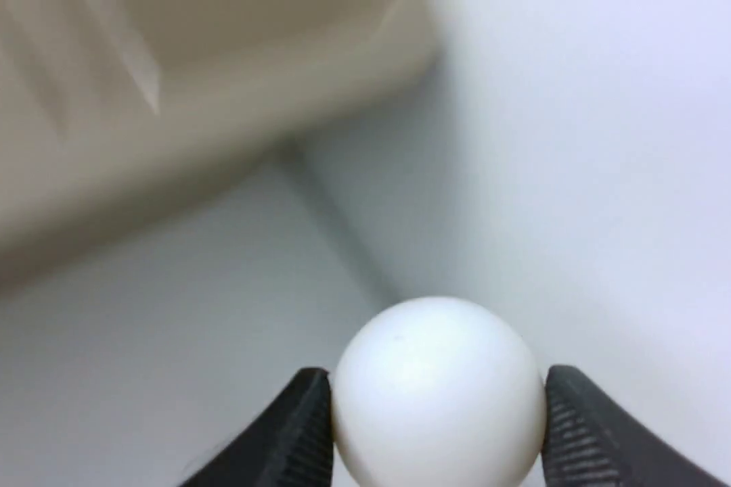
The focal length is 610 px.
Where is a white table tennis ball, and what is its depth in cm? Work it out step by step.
Location: (438, 393)
Opposite edges: (332, 392), (543, 392)
Apparent size = 543 − 332 = 211 px
Physical size ≈ 3.8 cm
Distance from the camera = focal length × physical size ÷ apparent size = 610 × 3.8 ÷ 211 = 11.0 cm
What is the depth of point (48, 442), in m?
0.164
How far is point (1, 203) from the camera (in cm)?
9.5
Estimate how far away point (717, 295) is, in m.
0.146
